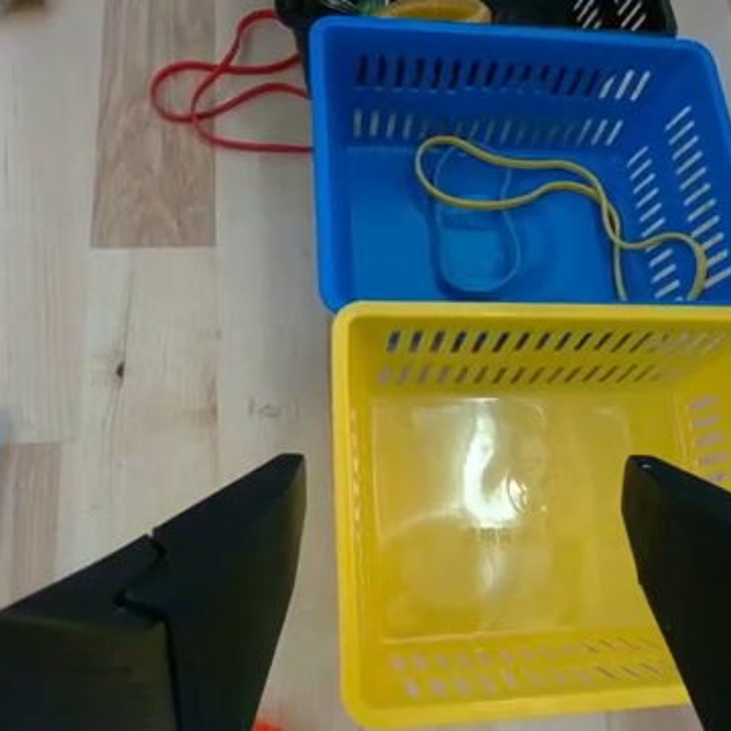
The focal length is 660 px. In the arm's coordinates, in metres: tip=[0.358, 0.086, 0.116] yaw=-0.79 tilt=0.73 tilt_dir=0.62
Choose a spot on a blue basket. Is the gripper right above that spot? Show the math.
Blue basket: at (514, 74)
Going straight down, the gripper lands at: (380, 551)
Error right in the picture ≈ 0.046 m
Error up in the picture ≈ 0.174 m
Picture right, in the arm's axes = (cos(yaw), sin(yaw)) = (cos(-0.79), sin(-0.79)) = (0.704, -0.710)
Picture up, in the arm's axes = (-sin(yaw), cos(yaw)) = (0.710, 0.704)
Move = error right × picture right + error up × picture up = 0.046 × (0.704, -0.710) + 0.174 × (0.710, 0.704) = (0.156, 0.090) m
Goal = tip + move = (0.358, 0.086) + (0.156, 0.090) = (0.514, 0.176) m
Length of the move = √(0.156² + 0.090²) = 0.180 m
Lined up (within 0.02 m)? 0.180 ≥ 0.02, so no
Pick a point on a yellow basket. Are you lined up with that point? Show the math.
Yellow basket: at (567, 348)
Going straight down, the gripper lands at: (380, 551)
Error right in the picture ≈ 0.058 m
Error up in the picture ≈ 0.062 m
Picture right, in the arm's axes = (cos(yaw), sin(yaw)) = (cos(-0.79), sin(-0.79)) = (0.704, -0.710)
Picture up, in the arm's axes = (-sin(yaw), cos(yaw)) = (0.710, 0.704)
Move = error right × picture right + error up × picture up = 0.058 × (0.704, -0.710) + 0.062 × (0.710, 0.704) = (0.085, 0.002) m
Goal = tip + move = (0.358, 0.086) + (0.085, 0.002) = (0.443, 0.088) m
Length of the move = √(0.085² + 0.002²) = 0.085 m
Lined up (within 0.02 m)? 0.085 ≥ 0.02, so no
